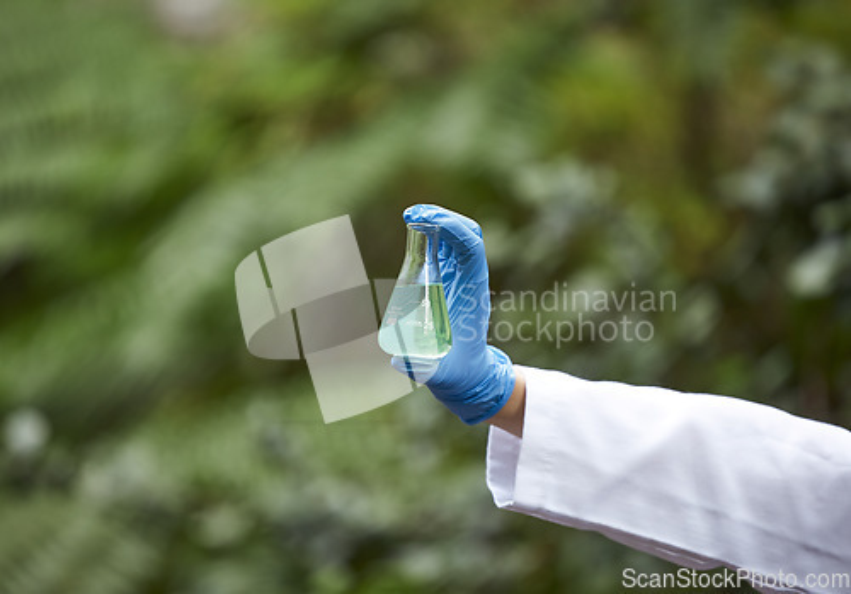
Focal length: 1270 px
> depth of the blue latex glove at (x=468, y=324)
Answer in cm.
I'd estimate 103.2 centimetres.
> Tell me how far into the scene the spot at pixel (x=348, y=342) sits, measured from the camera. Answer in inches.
Estimated at 50.5 inches.
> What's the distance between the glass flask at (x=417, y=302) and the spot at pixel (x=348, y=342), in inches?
They're about 12.0 inches apart.
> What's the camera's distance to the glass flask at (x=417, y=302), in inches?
Looks like 39.0 inches.
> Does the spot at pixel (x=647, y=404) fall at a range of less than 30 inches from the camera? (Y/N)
N.
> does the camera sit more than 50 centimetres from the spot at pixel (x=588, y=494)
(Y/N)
Y.
